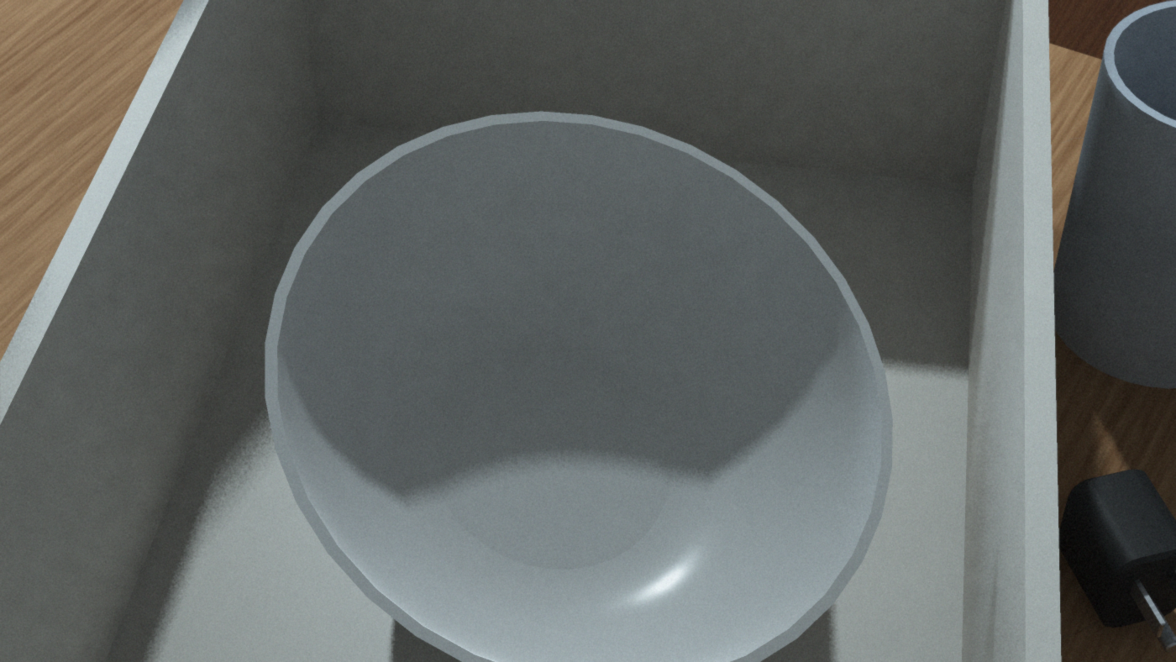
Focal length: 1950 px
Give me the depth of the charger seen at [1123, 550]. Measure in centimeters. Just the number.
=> 55.5
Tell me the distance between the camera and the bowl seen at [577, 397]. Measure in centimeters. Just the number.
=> 53.2
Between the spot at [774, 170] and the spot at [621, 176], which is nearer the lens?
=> spot at [621, 176]
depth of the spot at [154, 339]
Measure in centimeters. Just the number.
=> 57.7
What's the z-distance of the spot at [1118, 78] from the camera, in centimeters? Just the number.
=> 58.9
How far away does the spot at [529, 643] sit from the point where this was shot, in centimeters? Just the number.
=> 48.1
